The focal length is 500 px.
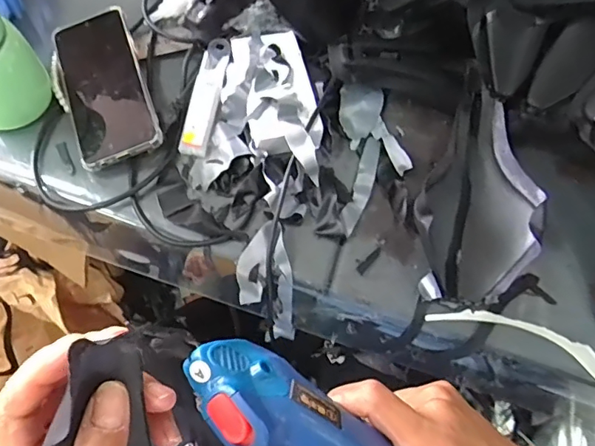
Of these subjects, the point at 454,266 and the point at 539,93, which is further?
the point at 539,93

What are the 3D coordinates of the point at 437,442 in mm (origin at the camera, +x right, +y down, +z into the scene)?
(68, 107, 249)

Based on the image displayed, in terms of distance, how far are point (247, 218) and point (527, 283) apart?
261mm

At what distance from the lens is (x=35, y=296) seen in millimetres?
853

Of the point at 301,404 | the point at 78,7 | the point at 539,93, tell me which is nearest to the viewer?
the point at 301,404

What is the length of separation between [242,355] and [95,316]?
91.2 centimetres

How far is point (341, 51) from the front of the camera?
0.490 metres

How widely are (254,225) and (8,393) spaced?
0.926 ft

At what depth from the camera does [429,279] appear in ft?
1.451

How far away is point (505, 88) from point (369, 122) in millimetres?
131

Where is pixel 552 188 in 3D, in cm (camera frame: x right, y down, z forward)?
(25.3, -3.4, 51.2)

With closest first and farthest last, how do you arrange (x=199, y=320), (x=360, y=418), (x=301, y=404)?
1. (x=301, y=404)
2. (x=360, y=418)
3. (x=199, y=320)

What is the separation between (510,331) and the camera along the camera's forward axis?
446 mm

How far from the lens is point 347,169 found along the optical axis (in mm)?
492

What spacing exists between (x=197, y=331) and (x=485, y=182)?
525 millimetres

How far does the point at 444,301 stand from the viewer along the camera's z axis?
0.443m

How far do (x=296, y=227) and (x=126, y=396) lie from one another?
0.275 metres

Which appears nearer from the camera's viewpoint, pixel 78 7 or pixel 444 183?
pixel 444 183

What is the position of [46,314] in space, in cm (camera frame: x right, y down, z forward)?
(-44.0, 16.0, 85.6)

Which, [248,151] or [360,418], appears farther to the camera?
[248,151]

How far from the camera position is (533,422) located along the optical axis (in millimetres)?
1034

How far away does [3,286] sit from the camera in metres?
0.864

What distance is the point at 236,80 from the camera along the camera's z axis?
1.620 ft
